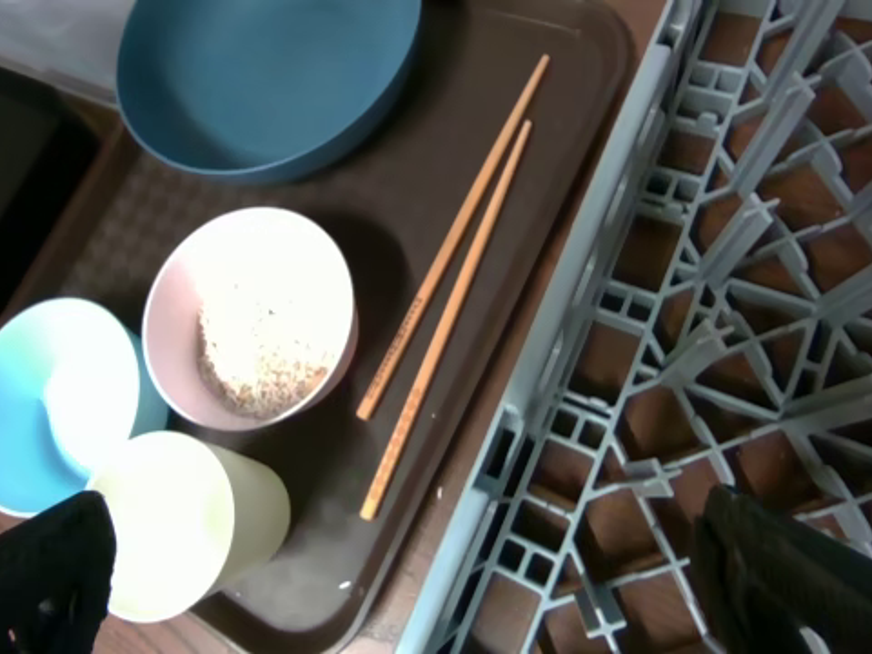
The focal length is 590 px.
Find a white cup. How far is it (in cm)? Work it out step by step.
Location: (191, 527)
Opposite edges: (178, 433), (206, 596)
Span in pixels = √((206 - 178)² + (596 - 433)²) = 165 px
Physical span ≈ 6.8 cm
Distance = focal length × physical span / span in pixels = 590 × 6.8 / 165 = 24.3 cm
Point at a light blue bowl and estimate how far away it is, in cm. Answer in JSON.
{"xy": [37, 400], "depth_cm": 36.9}
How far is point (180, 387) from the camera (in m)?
0.31
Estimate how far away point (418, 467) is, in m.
0.31
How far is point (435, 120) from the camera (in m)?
0.36
